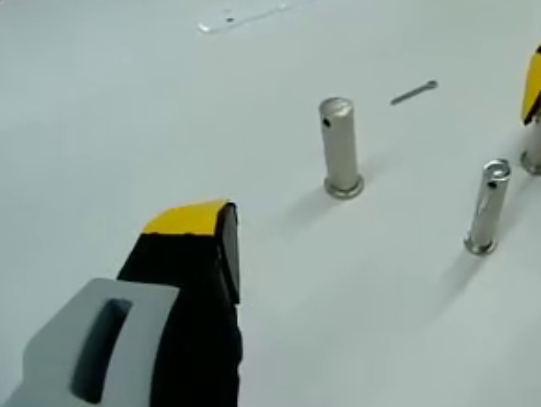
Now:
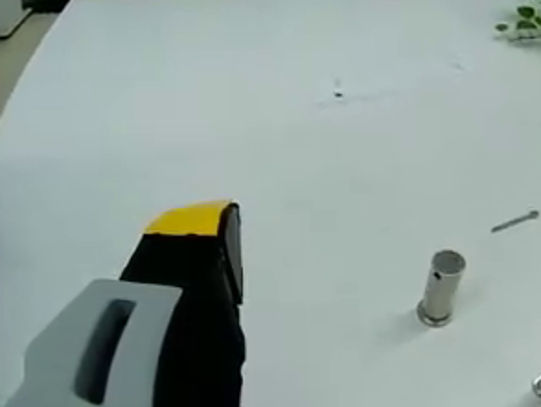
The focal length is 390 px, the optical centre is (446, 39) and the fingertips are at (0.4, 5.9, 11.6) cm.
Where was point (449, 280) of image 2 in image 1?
[340, 125]
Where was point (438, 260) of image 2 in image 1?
[325, 106]
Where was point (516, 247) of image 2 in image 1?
[416, 115]
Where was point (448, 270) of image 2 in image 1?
[335, 113]
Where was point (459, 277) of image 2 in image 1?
[349, 119]
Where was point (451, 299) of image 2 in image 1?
[356, 163]
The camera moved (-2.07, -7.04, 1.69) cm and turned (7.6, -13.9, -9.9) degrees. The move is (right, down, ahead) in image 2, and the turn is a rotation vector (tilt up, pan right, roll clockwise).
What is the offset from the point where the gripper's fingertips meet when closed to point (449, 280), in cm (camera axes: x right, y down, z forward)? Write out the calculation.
Match in image 1: (340, 125)
Lens distortion: too large to triangulate
Depth by eye ≈ 19.7 cm
Right of the camera ≈ 0.2 cm
Down from the camera ≈ 14.2 cm
Offset = (right, down, depth) - fingertips = (0.2, 14.2, 19.7) - (0.4, 5.9, 11.6) = (-0.2, 8.3, 8.1) cm
Between the fingers? no
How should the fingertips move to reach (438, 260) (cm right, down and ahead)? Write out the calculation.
Match in image 1: (325, 106)
Lens distortion: too large to triangulate
Depth by eye ≈ 20.3 cm
Right of the camera ≈ -0.5 cm
Down from the camera ≈ 13.0 cm
Offset = (right, down, depth) - fingertips = (-0.5, 13.0, 20.3) - (0.4, 5.9, 11.6) = (-0.9, 7.1, 8.7) cm
Between the fingers? no
